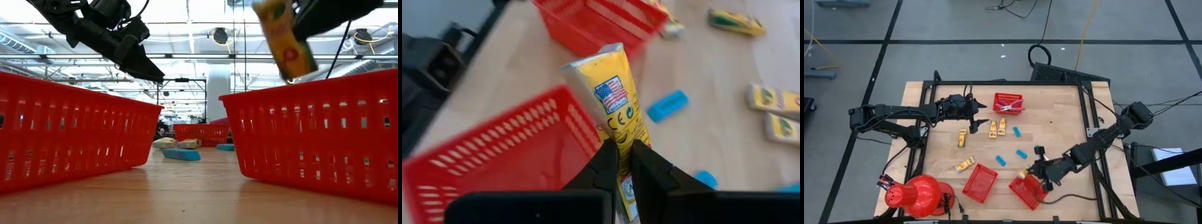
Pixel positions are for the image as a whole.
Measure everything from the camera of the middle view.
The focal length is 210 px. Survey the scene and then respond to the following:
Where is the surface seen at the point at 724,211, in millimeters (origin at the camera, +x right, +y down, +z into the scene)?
(21, 17, 35)

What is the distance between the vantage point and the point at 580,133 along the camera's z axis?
0.751 ft

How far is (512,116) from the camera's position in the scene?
197 mm

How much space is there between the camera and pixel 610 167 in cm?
7.3

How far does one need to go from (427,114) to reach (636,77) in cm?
26.7

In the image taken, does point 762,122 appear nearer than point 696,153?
No

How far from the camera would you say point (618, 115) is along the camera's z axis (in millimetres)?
98

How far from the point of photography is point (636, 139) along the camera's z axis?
0.106 metres

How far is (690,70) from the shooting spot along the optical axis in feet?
1.043

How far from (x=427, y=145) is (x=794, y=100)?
0.464 meters

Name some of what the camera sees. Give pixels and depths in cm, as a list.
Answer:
- held yellow crayon box (617, 111): 9.7 cm

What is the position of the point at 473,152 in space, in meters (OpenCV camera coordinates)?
(-0.122, 0.038, 0.198)

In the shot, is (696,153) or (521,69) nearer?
(696,153)

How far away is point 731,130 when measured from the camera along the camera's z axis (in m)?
0.276

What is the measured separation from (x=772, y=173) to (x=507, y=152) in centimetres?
31.8

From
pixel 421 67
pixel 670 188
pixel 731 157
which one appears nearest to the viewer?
pixel 670 188

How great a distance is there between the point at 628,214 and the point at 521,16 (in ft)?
1.107

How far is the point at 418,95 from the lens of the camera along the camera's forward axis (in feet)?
0.825
